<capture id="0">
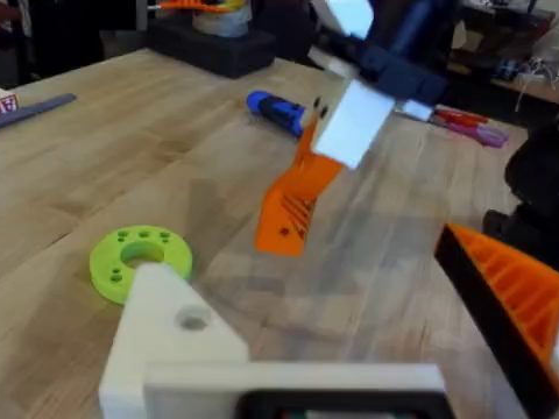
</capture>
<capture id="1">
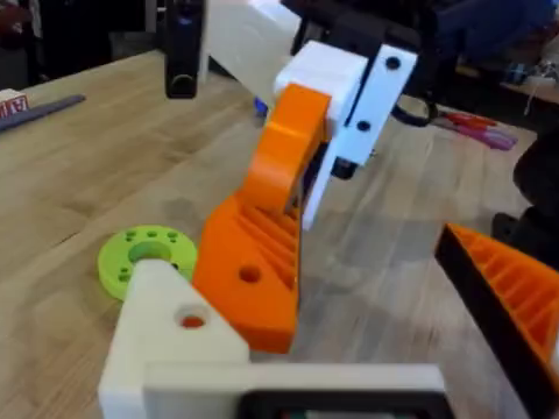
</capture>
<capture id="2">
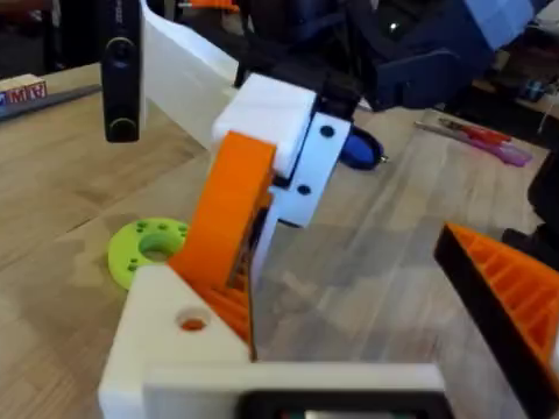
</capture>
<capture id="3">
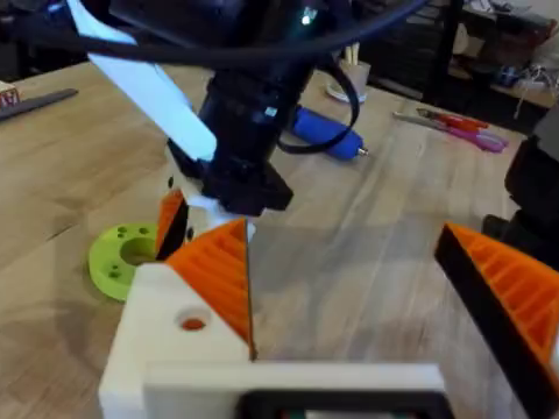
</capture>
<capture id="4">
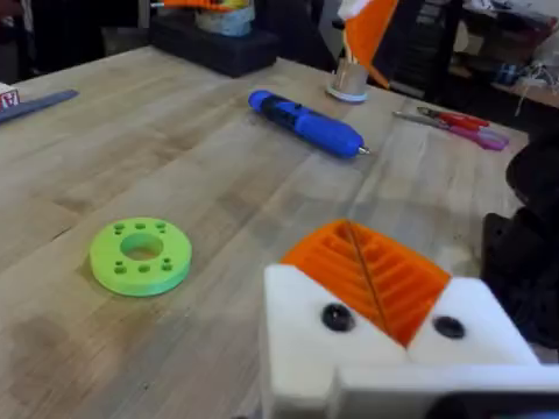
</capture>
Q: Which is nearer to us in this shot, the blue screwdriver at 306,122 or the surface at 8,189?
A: the surface at 8,189
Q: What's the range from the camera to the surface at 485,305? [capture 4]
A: approx. 12.7cm
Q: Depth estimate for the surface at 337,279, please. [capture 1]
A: approx. 41.9cm
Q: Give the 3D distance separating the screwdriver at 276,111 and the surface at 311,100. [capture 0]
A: approx. 16.5cm
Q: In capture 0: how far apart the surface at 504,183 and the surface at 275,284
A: approx. 44.2cm
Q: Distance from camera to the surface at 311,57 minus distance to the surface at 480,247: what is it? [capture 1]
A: approx. 4.6cm
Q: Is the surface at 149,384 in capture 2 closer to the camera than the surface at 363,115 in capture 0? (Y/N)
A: Y
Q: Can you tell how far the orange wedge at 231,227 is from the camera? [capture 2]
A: approx. 13.3cm
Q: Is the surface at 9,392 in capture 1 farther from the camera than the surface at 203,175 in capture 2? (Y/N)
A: N
